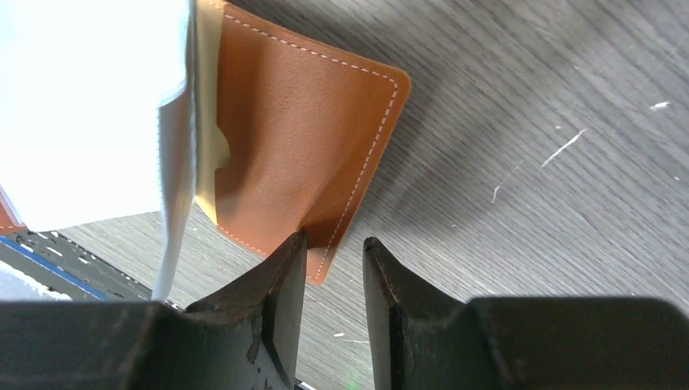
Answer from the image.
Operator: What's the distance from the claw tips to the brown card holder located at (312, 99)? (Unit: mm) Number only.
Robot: 61
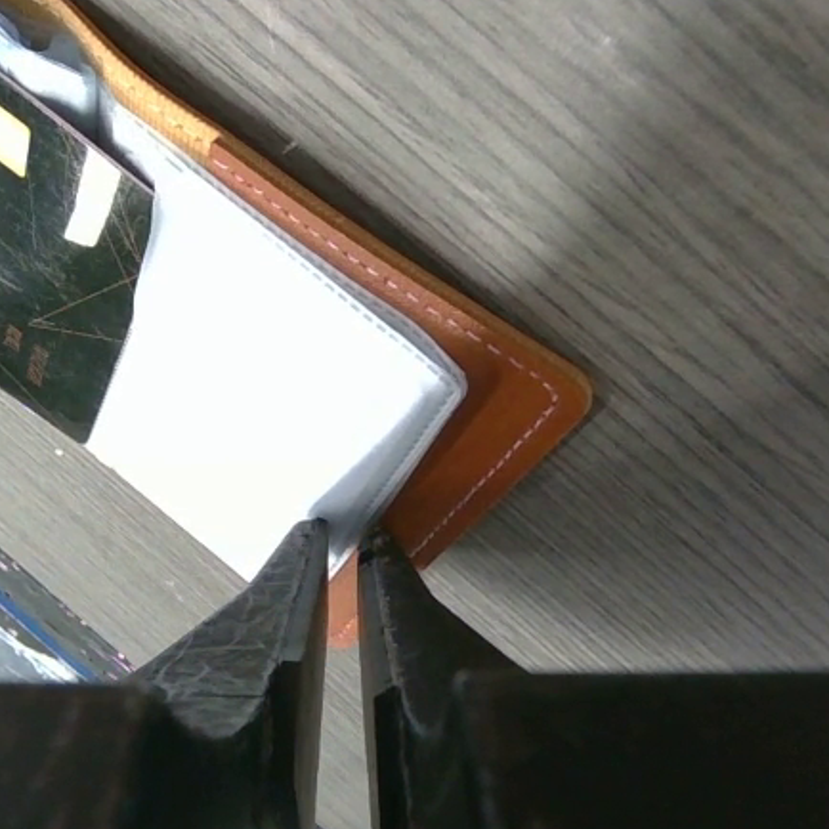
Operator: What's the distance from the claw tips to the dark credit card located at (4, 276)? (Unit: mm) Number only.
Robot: 75
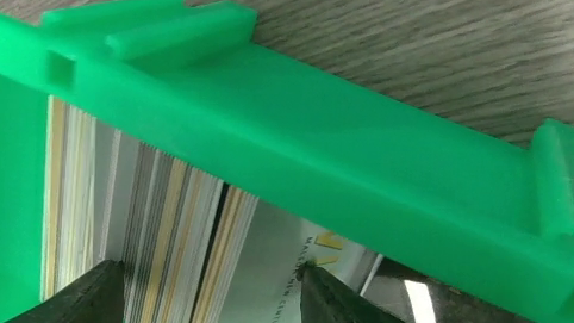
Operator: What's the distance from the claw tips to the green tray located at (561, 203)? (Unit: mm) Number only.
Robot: 90
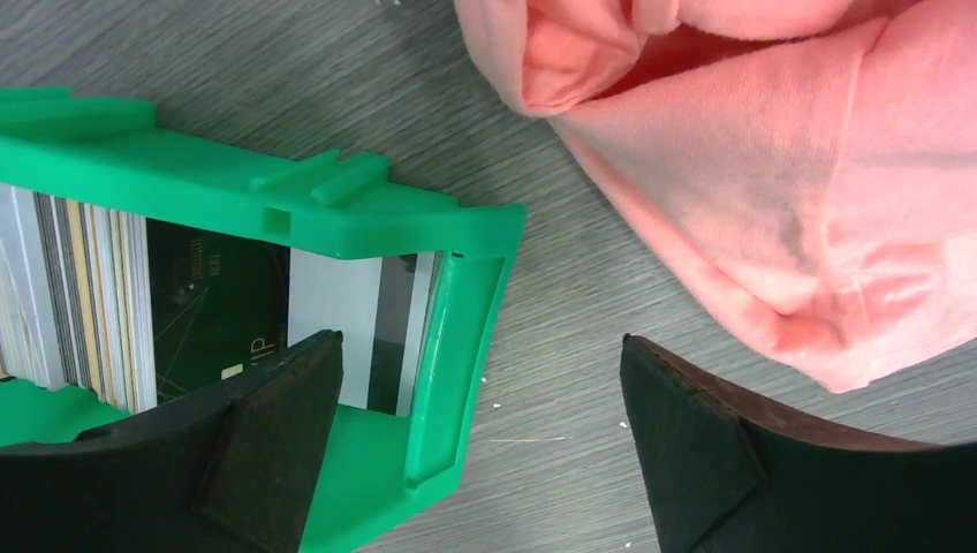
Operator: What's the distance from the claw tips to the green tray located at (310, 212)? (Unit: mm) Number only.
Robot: 63
